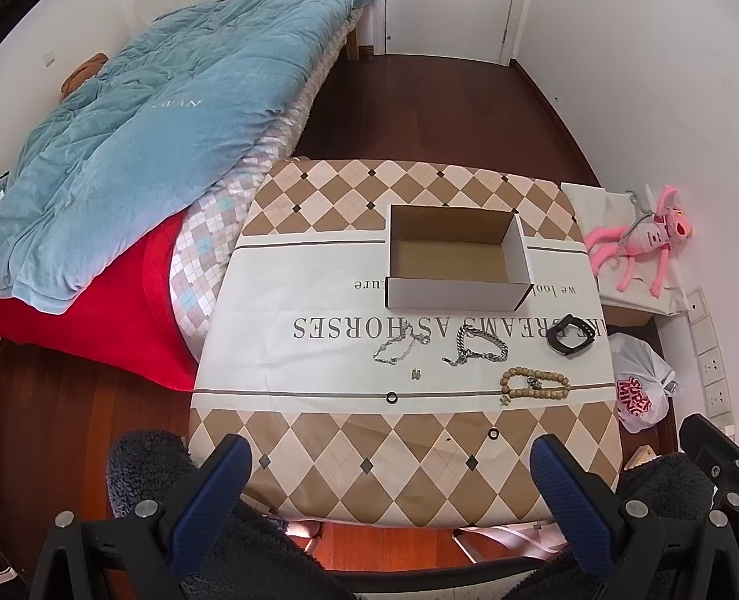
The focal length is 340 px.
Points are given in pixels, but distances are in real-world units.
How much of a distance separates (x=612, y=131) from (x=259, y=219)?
130.2 centimetres

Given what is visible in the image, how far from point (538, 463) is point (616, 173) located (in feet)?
4.456

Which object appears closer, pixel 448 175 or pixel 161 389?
pixel 448 175

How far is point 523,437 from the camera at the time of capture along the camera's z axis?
354mm

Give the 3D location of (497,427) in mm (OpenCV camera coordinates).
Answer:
(152, 150, 363)

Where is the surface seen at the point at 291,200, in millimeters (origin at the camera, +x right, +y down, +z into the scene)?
(-132, -171, 553)

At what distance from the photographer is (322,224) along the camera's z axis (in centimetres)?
52.2

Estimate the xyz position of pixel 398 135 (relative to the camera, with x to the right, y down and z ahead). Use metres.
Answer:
(0.118, -0.730, 1.372)

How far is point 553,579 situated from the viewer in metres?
0.225

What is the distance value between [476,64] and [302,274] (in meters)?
2.248

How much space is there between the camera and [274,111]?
598 mm

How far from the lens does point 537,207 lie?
53.4 cm

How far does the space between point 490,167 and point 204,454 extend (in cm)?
136.0

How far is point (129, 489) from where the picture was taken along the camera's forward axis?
0.858 feet

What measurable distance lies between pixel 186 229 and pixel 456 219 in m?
0.413

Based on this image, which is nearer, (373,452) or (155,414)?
(373,452)

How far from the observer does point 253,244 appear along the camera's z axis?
0.510m

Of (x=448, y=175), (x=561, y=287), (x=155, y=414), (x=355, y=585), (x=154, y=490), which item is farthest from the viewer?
(x=155, y=414)

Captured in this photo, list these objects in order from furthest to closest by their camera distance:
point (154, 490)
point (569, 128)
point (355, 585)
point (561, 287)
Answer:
point (569, 128) → point (561, 287) → point (355, 585) → point (154, 490)

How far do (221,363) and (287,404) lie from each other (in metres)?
0.111

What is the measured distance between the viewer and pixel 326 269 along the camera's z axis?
48.0cm

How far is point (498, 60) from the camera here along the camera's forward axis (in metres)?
1.829

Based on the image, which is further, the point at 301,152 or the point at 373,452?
the point at 301,152
